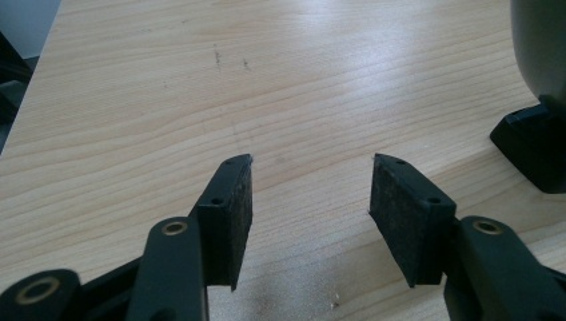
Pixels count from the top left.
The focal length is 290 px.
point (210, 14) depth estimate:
11.3 in.
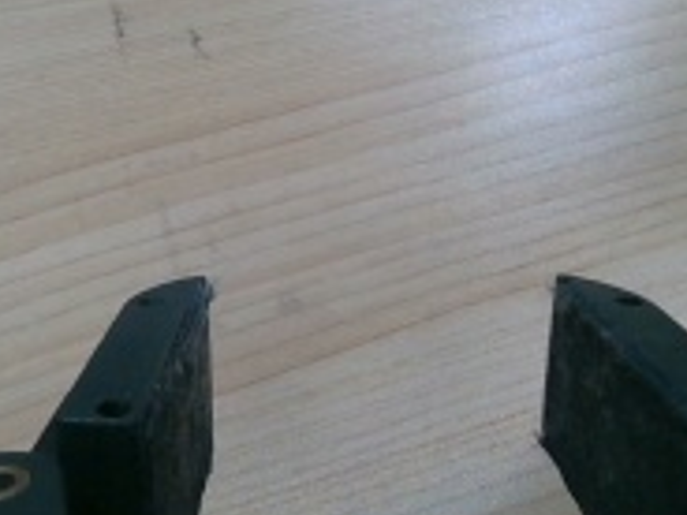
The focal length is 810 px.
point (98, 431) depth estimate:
2.8 in.
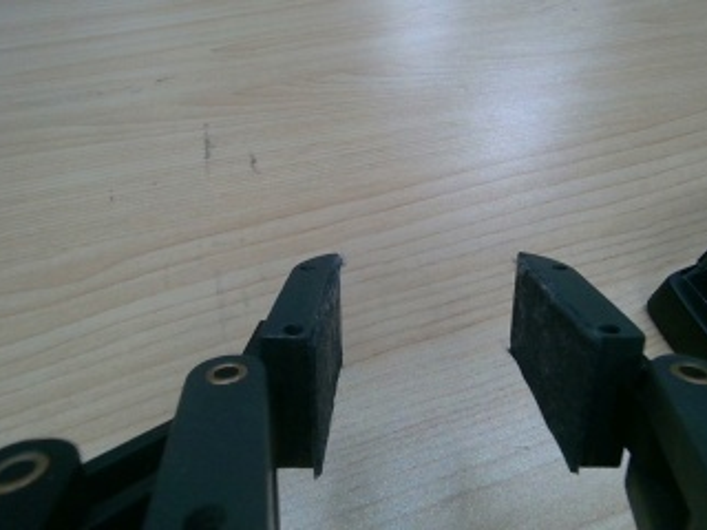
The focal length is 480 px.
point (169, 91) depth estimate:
10.7 in.
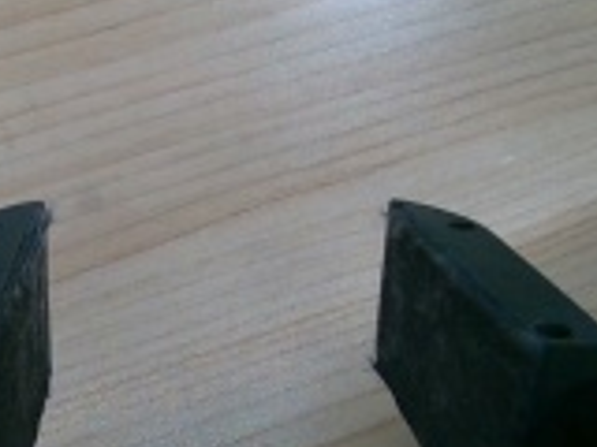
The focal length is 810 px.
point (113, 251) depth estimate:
6.0 in.
